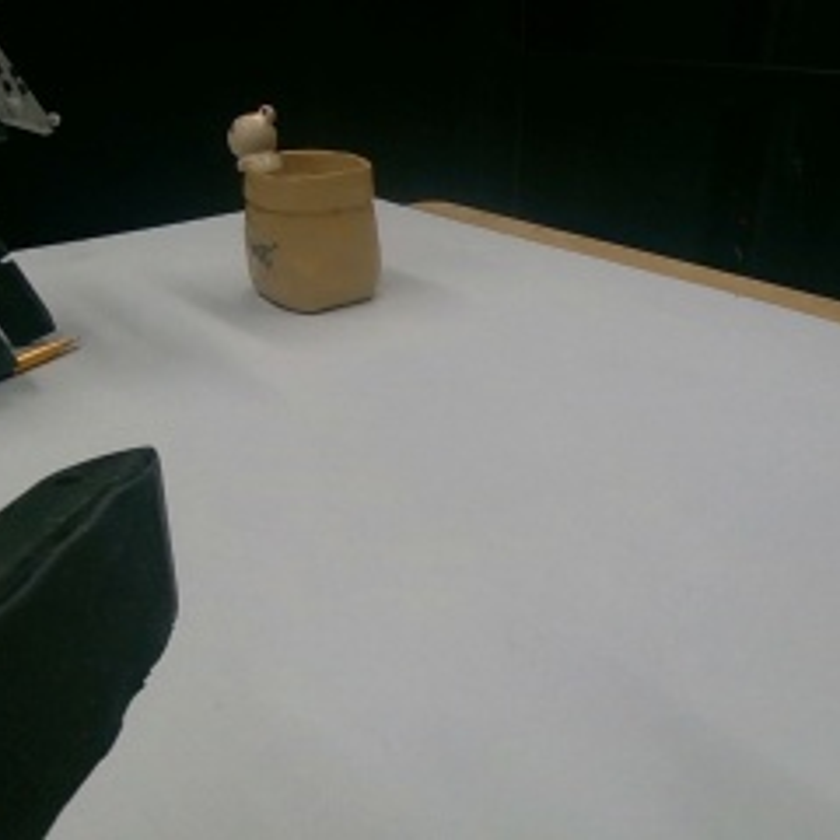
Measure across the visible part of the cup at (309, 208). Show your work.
True span ≈ 7.0 cm
Edge pixels: (247, 218), (372, 199)
Span in the image = √((372 - 247)² + (218 - 199)²) = 126 px
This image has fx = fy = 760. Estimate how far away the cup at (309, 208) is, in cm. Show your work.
Depth = focal length · true span / span in the image = 760 · 7.0 / 126 = 42.2 cm
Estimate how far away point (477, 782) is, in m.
0.173
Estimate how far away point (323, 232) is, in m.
0.414
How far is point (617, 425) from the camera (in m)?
0.322
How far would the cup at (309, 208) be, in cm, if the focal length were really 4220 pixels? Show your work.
Depth = focal length · true span / span in the image = 4220 · 7.0 / 126 = 234.4 cm
